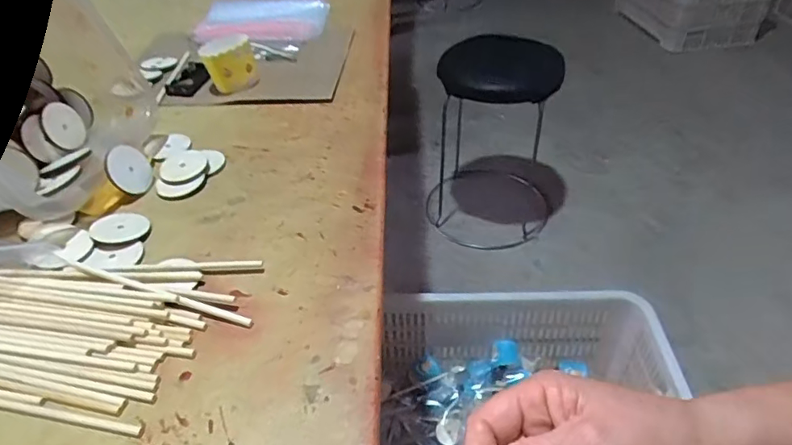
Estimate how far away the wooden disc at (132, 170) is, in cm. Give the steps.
Edge pixels: (129, 145), (129, 194)
True size ≈ 4.3 cm
Apparent size = 194 - 145 = 49 px
Focal length ≈ 530 px
Depth = focal length × true size / apparent size = 530 × 4.3 / 49 = 46.5 cm
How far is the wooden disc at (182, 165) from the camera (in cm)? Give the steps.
Edge pixels: (158, 175), (207, 159)
True size ≈ 4.6 cm
Apparent size = √((207 - 158)² + (175 - 159)²) = 52 px
Depth = focal length × true size / apparent size = 530 × 4.6 / 52 = 46.9 cm
